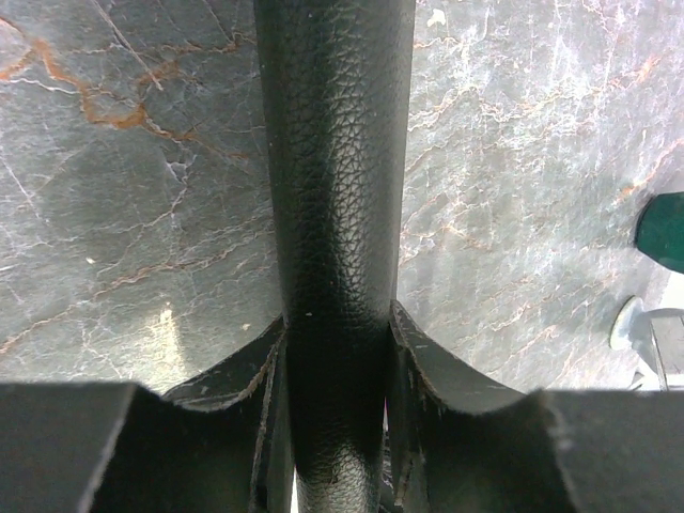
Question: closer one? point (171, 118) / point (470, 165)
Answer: Point (171, 118).

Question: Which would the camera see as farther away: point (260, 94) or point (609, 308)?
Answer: Point (609, 308).

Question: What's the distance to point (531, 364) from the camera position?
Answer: 13.9 inches.

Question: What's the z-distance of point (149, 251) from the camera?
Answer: 5.4 inches.

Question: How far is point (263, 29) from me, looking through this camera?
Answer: 3.3 inches.

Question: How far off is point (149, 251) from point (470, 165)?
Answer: 6.5 inches.

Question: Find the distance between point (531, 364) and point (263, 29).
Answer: 13.7 inches.

